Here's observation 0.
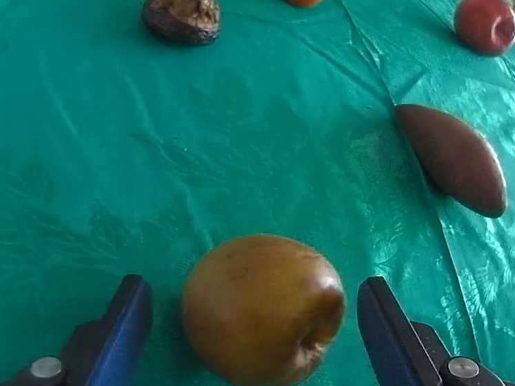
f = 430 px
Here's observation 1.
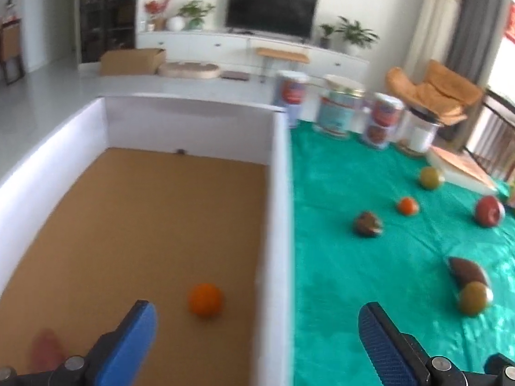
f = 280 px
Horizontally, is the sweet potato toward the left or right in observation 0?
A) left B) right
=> B
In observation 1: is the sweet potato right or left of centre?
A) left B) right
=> A
